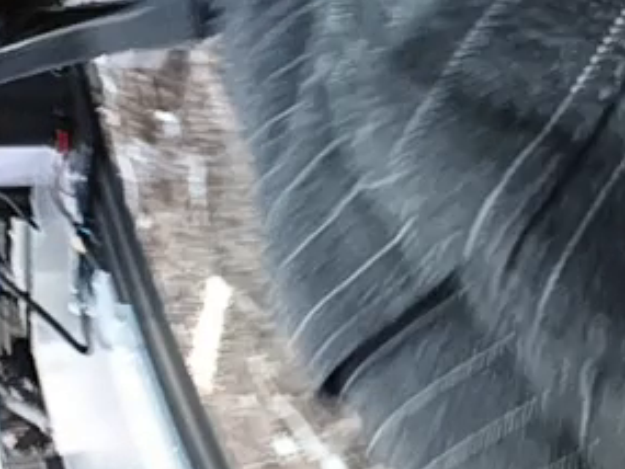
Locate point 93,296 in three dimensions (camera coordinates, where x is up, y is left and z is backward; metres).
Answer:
(-0.046, 0.156, -0.519)

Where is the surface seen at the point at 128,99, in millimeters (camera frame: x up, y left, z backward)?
(73, 103, -406)

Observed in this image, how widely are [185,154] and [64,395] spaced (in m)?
0.501

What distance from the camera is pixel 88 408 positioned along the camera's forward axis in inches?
23.32

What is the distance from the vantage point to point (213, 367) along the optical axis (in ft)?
1.021

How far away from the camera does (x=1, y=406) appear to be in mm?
3644

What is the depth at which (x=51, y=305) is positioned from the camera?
753mm

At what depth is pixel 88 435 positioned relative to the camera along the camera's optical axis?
2.046 ft

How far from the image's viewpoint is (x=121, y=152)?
16.90 inches

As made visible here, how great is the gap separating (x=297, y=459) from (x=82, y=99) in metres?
0.360

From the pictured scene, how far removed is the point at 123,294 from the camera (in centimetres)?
44.1

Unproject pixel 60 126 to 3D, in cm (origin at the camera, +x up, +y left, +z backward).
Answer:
(7.7, 19.1, -54.3)

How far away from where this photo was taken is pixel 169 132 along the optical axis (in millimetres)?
337

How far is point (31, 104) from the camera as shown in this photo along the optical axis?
53.0 cm
